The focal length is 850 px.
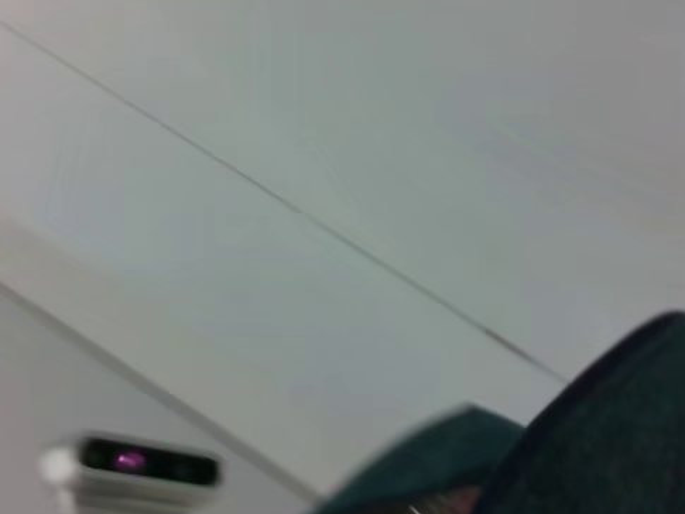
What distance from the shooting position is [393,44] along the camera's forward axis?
0.529 metres

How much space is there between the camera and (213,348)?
3.621 ft

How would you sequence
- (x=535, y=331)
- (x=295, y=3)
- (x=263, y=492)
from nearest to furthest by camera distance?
1. (x=295, y=3)
2. (x=535, y=331)
3. (x=263, y=492)

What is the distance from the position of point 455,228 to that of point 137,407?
0.991 meters

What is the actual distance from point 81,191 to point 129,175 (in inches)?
4.27

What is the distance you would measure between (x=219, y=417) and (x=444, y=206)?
2.925 ft

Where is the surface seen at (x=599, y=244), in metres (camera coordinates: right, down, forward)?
(0.171, -0.008, 0.578)

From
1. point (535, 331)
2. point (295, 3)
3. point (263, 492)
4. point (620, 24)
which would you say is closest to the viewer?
point (620, 24)

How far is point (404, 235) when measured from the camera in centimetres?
67.8

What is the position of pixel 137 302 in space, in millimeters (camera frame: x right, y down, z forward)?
(-271, 61, 1120)

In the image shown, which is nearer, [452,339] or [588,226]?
[588,226]

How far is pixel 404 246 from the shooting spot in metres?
0.690

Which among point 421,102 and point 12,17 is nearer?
point 421,102

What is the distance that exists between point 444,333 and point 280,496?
0.811m

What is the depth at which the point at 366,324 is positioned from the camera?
2.699 ft

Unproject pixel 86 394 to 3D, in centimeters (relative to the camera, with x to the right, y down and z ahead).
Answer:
(-44.5, 24.0, 147.3)

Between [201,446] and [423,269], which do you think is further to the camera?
[201,446]

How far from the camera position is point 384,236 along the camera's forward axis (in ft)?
2.274

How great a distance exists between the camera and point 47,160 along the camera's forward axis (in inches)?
35.18

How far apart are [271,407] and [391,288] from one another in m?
0.491

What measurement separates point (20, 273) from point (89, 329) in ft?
0.473

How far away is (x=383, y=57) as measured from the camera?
21.32 inches

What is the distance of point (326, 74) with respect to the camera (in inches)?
22.77
